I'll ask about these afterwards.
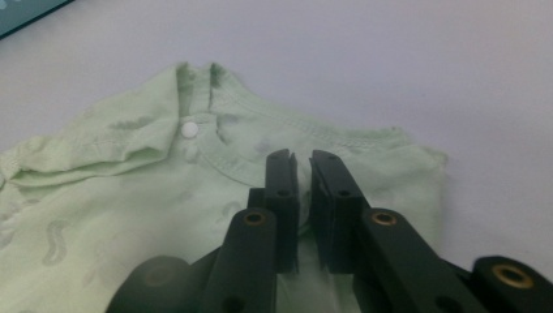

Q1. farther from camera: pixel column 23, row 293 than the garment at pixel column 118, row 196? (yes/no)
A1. no

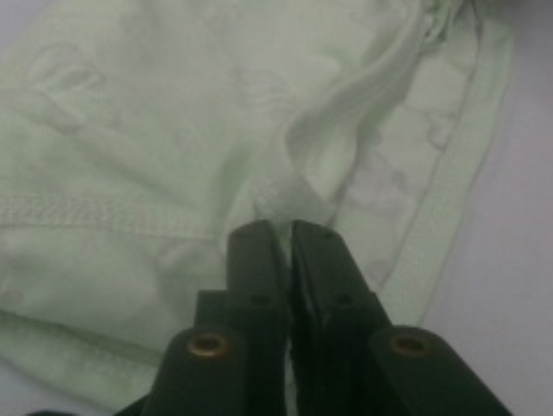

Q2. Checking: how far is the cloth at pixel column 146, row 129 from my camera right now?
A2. The cloth at pixel column 146, row 129 sits about 104 mm away.

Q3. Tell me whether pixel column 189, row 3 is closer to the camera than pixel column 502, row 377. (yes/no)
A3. no

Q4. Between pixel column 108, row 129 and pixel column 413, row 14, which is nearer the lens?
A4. Pixel column 108, row 129.

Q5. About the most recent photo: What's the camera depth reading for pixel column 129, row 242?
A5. It's about 93 mm away.

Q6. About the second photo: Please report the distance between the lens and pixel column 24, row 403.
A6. It's about 91 mm away.

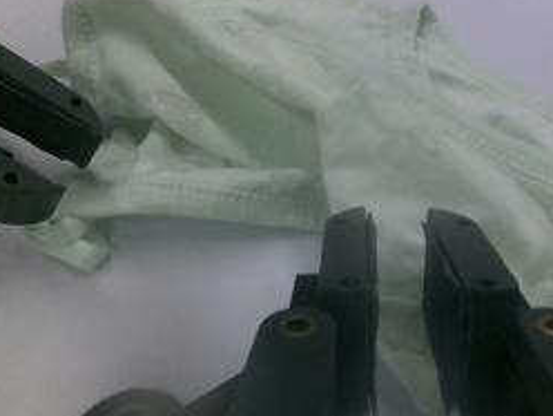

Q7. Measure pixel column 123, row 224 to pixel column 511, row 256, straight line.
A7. Just about 114 mm.

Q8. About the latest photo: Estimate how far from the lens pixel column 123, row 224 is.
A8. Pixel column 123, row 224 sits about 158 mm away.

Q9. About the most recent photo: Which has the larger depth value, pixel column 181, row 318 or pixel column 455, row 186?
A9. Pixel column 181, row 318, I'd say.

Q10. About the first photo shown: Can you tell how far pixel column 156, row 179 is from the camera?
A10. Estimated at 118 mm.

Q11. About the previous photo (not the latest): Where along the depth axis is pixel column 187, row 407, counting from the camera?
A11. It's roughly 57 mm from the lens.

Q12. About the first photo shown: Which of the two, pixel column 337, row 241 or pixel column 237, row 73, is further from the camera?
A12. That's pixel column 237, row 73.

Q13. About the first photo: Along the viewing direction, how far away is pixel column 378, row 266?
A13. The depth is 58 mm.

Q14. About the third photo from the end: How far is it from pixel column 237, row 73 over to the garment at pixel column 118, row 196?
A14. Close to 101 mm.

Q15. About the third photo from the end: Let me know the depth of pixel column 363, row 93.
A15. About 150 mm from the camera.

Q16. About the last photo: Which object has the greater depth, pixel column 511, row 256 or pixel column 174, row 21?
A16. That's pixel column 174, row 21.

